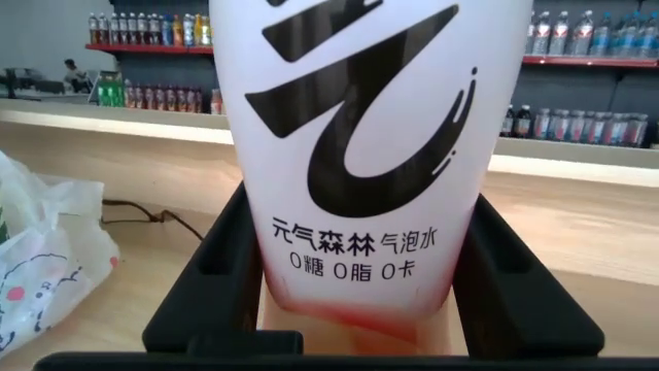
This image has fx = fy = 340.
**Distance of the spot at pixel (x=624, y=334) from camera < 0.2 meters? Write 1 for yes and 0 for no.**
0

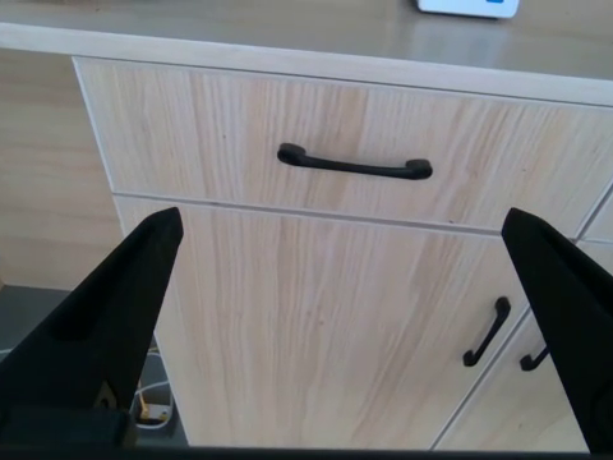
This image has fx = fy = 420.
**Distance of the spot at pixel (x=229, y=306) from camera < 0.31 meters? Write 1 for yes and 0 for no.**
0

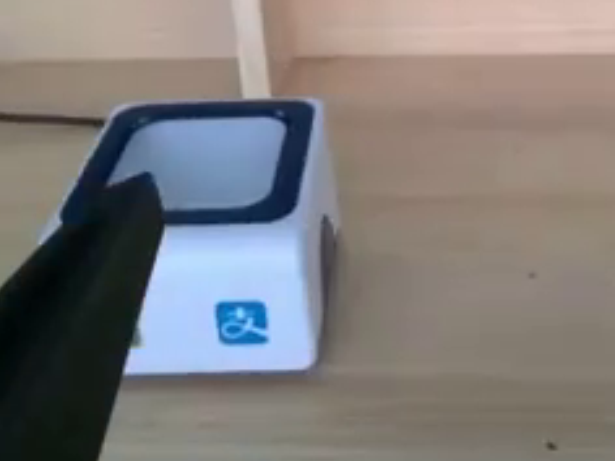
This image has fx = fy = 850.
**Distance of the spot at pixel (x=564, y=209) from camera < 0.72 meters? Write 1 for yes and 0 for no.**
1

